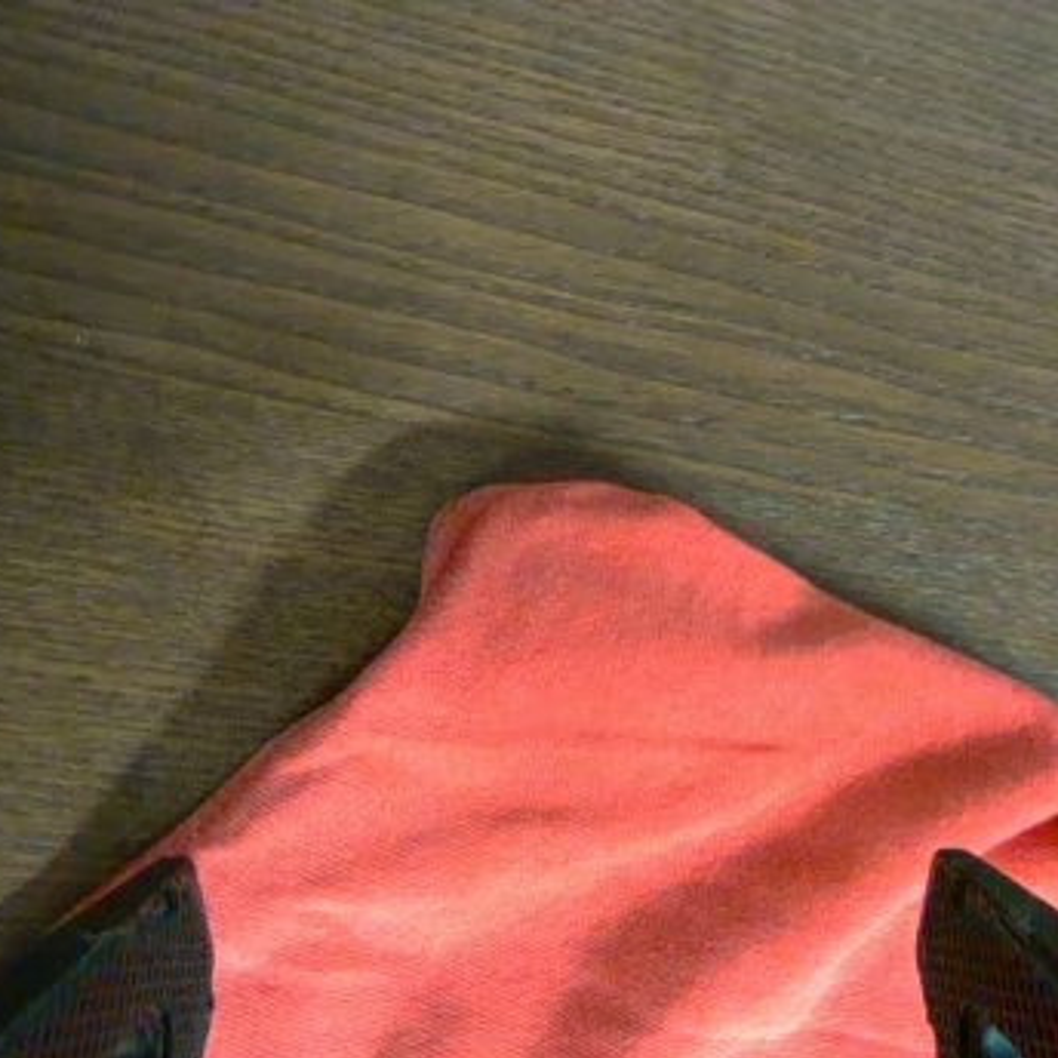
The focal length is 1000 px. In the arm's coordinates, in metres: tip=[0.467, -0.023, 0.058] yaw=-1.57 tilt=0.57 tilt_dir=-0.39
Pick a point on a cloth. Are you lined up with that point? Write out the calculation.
Cloth: at (564, 859)
Going straight down, the gripper lands at: (465, 792)
Gap right in the picture ≈ 0.017 m
Gap up in the picture ≈ -0.011 m
Picture right, in the arm's axes = (cos(yaw), sin(yaw)) = (cos(-1.57), sin(-1.57)) = (0.001, -1.000)
Picture up, in the arm's axes = (-sin(yaw), cos(yaw)) = (1.000, 0.001)
Move = gap right × picture right + gap up × picture up = 0.017 × (0.001, -1.000) + (-0.011) × (1.000, 0.001) = (-0.011, -0.017) m
Target = tip + move = (0.467, -0.023) + (-0.011, -0.017) = (0.456, -0.040) m
Distance to move = √((-0.011)² + (-0.017)²) = 0.02025 m
Lined up (within 0.02 m)? 0.02025 ≥ 0.02, so no
